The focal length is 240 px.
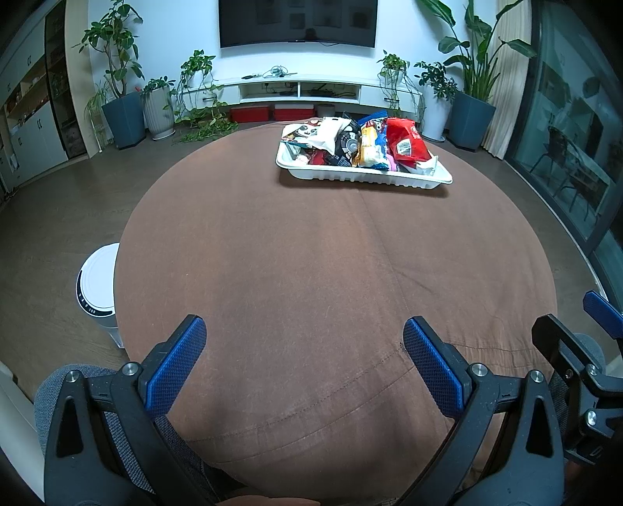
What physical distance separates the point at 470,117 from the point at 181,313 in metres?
2.79

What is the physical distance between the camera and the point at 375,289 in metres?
0.21

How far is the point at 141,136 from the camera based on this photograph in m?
2.02

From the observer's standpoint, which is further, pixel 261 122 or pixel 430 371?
pixel 261 122

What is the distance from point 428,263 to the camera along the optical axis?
9.27 inches

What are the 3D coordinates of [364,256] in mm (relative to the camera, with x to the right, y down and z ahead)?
(59, 3, 241)

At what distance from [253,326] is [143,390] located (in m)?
0.13

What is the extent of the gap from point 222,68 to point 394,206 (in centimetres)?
243.0

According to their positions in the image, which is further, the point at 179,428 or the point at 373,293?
the point at 373,293

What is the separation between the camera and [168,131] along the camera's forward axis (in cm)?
196.8

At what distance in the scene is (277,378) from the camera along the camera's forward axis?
0.16 meters

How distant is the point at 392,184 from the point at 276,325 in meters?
0.28

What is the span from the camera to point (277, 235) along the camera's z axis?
260 mm

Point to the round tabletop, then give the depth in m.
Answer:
[312, 253], 0.242 m

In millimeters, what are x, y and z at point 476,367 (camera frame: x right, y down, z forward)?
(61, 40, 63)

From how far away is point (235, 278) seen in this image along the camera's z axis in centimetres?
21.8

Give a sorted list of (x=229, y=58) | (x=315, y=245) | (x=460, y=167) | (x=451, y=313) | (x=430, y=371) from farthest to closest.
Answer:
(x=229, y=58) > (x=460, y=167) > (x=315, y=245) > (x=451, y=313) > (x=430, y=371)

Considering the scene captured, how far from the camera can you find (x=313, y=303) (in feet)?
0.67
